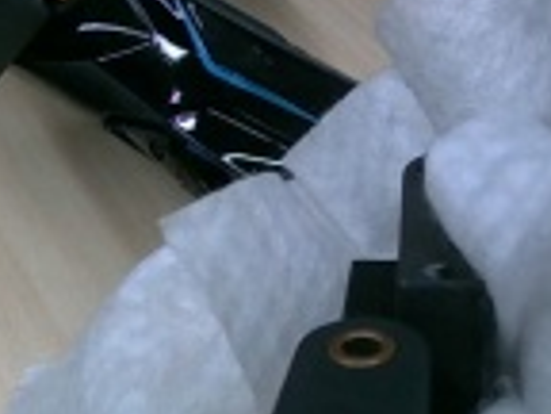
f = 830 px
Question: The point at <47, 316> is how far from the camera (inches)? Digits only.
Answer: 7.2

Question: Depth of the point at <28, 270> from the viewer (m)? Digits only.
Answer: 0.191

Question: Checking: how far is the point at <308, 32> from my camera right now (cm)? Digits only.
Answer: 22.2

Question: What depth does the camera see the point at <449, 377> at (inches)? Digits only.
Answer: 3.0

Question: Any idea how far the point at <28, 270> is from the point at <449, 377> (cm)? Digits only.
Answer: 13.3

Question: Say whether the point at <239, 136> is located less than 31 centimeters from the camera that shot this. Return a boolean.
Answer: true

